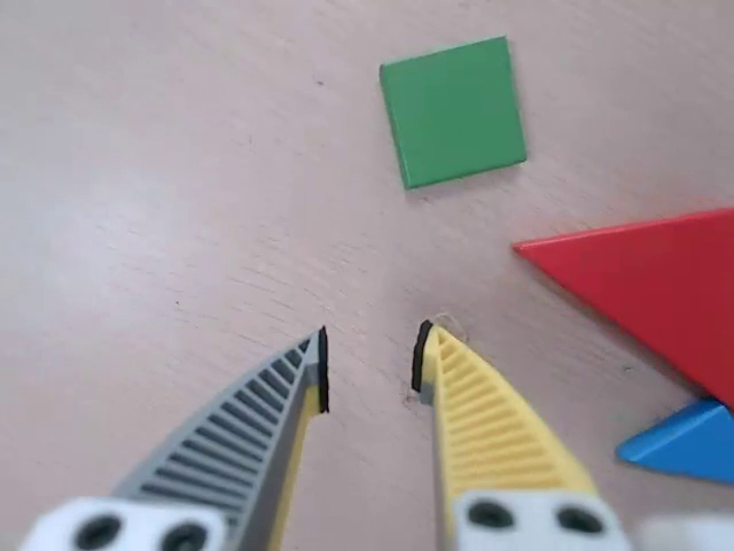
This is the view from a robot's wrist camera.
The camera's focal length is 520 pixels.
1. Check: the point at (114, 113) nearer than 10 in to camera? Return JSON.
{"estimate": true}
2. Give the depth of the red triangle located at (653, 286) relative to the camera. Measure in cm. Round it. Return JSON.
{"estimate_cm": 16}
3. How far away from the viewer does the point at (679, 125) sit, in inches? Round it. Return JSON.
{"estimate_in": 6}
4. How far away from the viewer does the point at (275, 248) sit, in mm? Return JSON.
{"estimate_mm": 160}
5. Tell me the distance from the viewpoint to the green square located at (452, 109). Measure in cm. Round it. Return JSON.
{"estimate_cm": 15}
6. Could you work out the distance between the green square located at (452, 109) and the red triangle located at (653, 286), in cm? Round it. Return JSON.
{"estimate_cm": 8}
